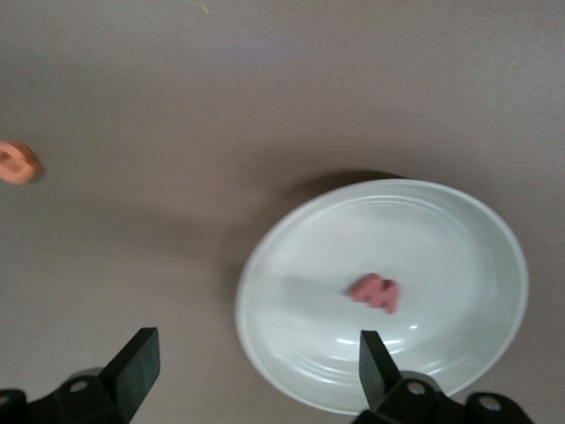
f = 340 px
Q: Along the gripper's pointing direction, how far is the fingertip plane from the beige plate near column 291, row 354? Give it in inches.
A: 4 in
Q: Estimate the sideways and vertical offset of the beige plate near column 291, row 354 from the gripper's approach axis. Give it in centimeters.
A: Right by 2 cm / down by 7 cm
